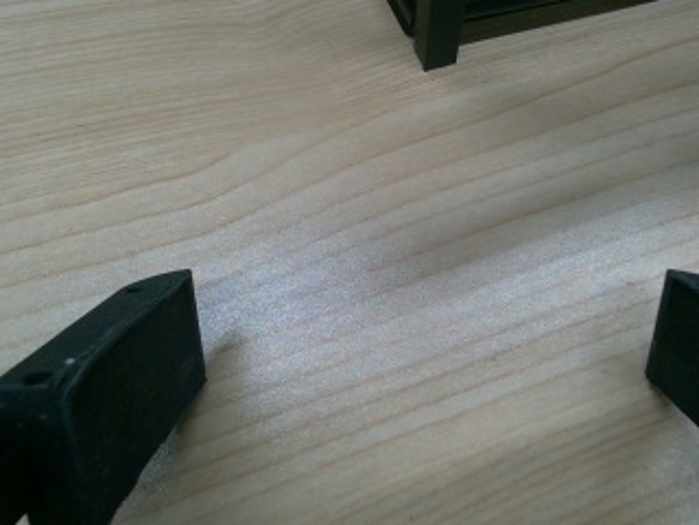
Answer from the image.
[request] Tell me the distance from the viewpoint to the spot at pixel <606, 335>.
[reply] Approximately 4.5 in.
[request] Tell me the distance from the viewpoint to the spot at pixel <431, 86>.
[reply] Approximately 5.8 in.
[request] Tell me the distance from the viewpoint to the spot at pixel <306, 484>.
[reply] Approximately 4.1 in.
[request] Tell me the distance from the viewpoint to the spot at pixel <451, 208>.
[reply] Approximately 5.1 in.
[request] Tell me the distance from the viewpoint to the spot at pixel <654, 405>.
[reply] Approximately 4.0 in.
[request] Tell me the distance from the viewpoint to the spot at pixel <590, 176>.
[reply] Approximately 5.1 in.
